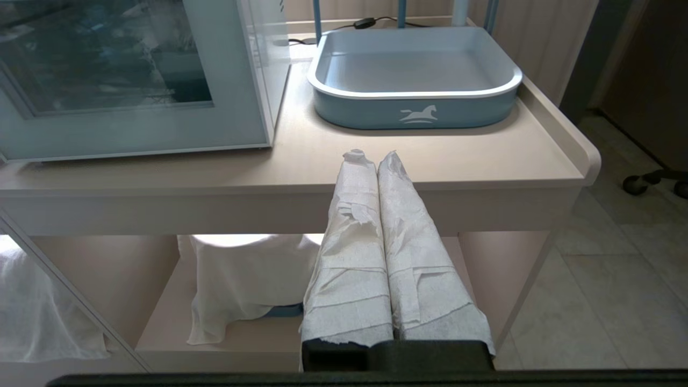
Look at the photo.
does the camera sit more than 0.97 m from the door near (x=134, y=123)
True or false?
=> False.
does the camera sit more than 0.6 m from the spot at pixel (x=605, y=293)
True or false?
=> True.
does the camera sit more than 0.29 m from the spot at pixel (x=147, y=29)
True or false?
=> True.
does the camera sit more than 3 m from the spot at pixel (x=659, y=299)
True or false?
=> False.
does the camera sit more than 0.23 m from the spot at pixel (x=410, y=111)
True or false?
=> True.
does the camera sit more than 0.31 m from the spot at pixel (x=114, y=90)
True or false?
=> True.
